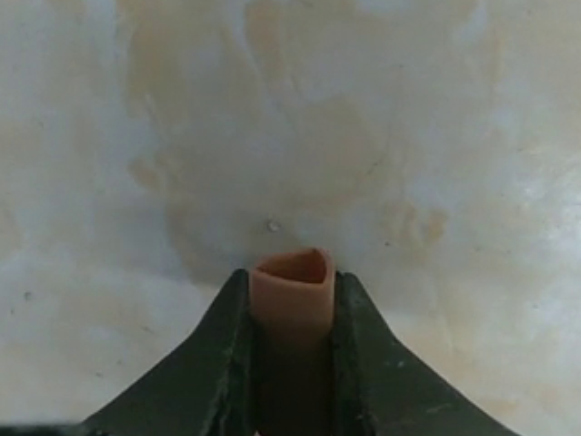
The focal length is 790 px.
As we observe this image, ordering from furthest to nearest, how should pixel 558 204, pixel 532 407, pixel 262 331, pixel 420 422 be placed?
pixel 532 407, pixel 558 204, pixel 262 331, pixel 420 422

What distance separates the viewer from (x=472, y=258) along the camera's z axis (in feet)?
0.47

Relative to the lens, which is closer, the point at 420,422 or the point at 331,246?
the point at 420,422

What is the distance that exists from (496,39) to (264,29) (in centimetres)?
3.8

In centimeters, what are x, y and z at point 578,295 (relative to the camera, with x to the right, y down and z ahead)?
(5.3, 1.4, 14.4)

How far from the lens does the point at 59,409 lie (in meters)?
0.18

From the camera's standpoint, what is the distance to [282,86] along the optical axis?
0.441ft

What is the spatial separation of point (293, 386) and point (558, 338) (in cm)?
6.1

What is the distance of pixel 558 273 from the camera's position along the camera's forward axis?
0.14m

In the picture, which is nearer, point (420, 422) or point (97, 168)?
point (420, 422)

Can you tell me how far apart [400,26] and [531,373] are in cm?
7.4

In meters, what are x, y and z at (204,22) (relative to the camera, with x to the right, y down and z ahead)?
(-0.015, -0.033, 0.131)

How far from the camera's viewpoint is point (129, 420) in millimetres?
80

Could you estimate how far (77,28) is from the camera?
0.14m

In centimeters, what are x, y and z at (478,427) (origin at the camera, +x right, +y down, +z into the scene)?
(1.9, 2.1, 7.9)

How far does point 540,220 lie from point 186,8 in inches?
2.82

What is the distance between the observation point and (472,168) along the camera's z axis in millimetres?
136

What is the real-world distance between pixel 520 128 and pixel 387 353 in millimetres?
51

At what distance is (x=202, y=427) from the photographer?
3.09 inches

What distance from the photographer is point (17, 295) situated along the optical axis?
16.7cm

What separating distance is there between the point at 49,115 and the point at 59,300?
0.138 feet

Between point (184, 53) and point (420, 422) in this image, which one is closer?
point (420, 422)

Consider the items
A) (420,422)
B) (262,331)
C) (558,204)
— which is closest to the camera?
(420,422)
